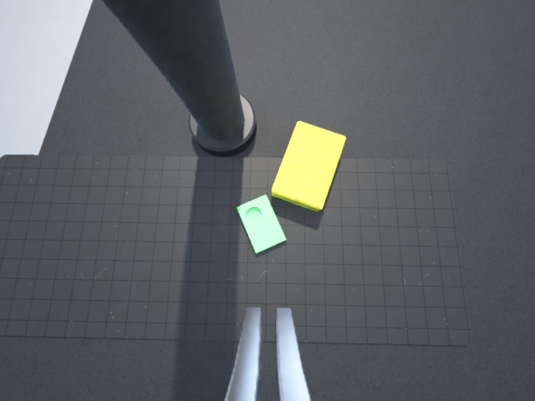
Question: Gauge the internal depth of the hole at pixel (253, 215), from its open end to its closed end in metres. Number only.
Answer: 0.005

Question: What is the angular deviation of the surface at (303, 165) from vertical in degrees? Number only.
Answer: 90

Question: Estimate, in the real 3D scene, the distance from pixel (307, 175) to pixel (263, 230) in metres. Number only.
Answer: 0.088

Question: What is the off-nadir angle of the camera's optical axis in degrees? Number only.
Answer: 10

